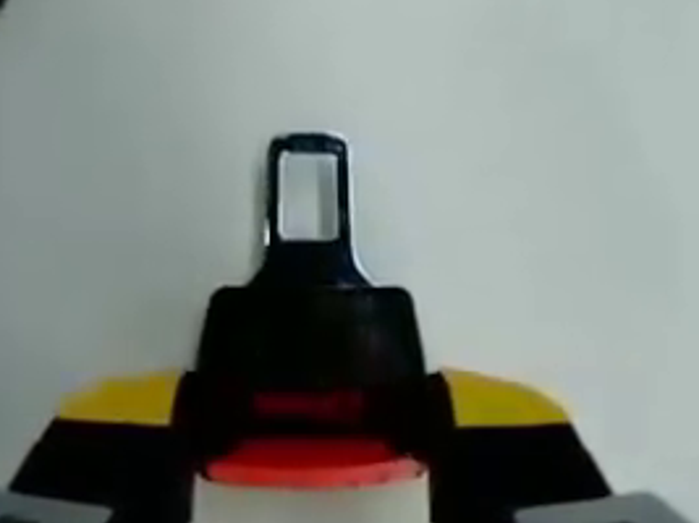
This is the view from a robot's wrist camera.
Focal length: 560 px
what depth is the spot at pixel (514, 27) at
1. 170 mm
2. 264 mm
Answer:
1.
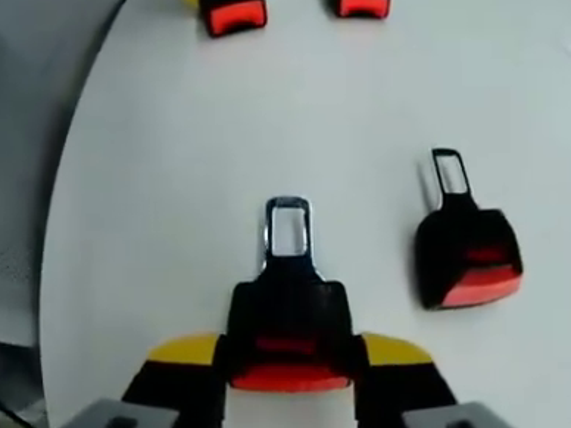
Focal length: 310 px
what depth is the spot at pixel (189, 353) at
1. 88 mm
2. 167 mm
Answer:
1.
